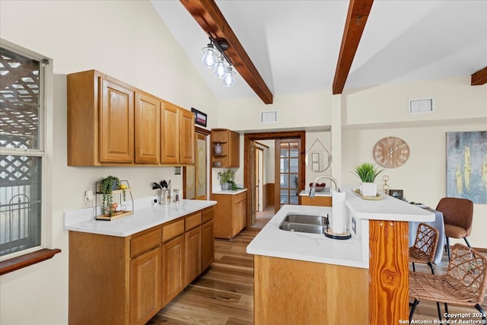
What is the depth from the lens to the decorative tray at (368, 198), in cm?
167.7
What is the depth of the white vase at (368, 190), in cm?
168.8
